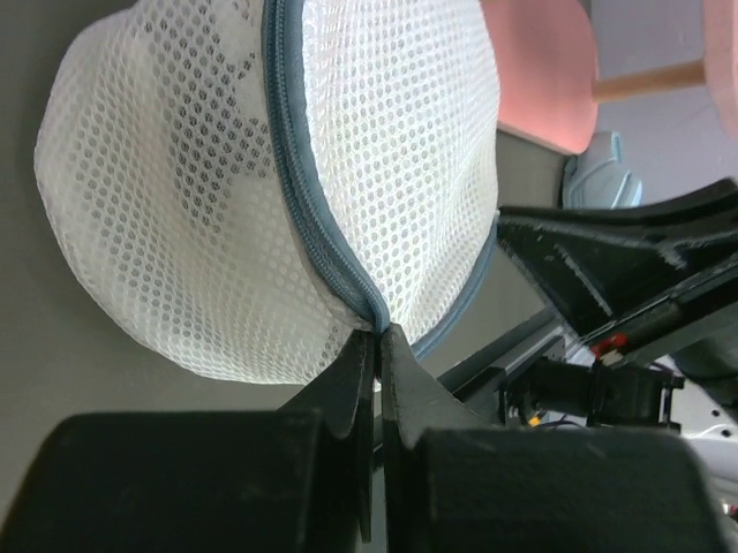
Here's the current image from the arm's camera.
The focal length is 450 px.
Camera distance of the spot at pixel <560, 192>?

It's about 0.603 metres away.

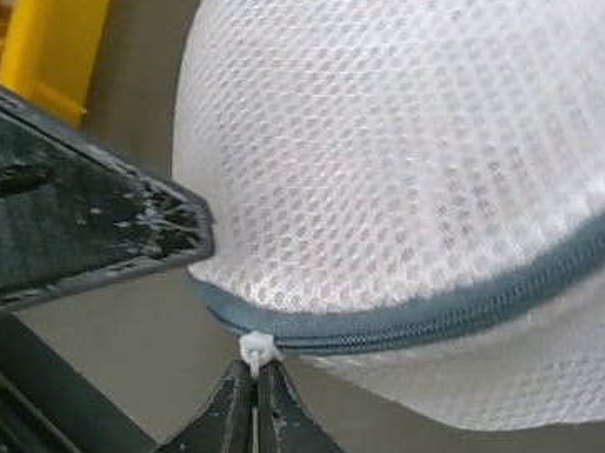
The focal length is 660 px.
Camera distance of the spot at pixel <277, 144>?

It's about 0.151 metres away.

